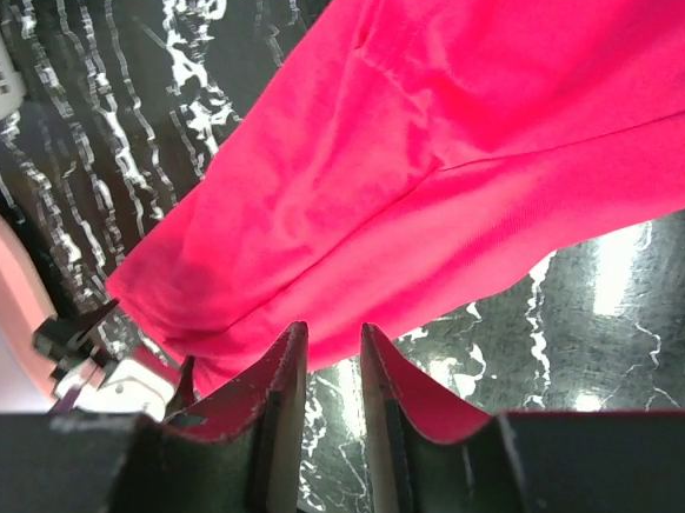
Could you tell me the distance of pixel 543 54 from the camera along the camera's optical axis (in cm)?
18.8

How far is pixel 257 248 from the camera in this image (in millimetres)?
309

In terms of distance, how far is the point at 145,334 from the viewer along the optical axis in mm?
510

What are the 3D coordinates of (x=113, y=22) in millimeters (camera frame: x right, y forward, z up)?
(-156, 313, 159)

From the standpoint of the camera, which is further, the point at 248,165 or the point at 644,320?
the point at 248,165

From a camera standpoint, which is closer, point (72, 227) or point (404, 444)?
point (404, 444)

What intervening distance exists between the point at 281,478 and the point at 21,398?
85.1 cm

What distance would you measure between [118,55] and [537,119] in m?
0.287

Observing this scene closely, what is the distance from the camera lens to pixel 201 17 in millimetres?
275

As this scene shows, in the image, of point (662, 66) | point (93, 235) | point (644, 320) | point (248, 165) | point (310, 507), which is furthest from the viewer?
point (310, 507)

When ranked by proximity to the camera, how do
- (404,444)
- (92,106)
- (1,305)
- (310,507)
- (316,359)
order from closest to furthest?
(404,444) → (316,359) → (92,106) → (310,507) → (1,305)

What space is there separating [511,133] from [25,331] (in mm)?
693

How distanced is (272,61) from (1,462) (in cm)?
26.7

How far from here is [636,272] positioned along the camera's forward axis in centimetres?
22.0

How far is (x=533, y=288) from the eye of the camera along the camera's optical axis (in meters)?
0.250

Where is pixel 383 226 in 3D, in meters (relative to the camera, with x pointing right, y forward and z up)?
(0.022, 0.253, 0.016)

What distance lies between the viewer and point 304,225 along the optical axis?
0.283 metres

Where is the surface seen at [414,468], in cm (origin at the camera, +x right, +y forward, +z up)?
(1.0, 6.0, -2.8)

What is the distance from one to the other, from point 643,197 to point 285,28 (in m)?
0.193

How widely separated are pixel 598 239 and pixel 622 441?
0.217 metres

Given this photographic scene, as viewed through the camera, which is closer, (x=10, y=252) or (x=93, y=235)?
(x=93, y=235)

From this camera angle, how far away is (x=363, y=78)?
0.736 feet

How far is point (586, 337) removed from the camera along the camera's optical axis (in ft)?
0.812
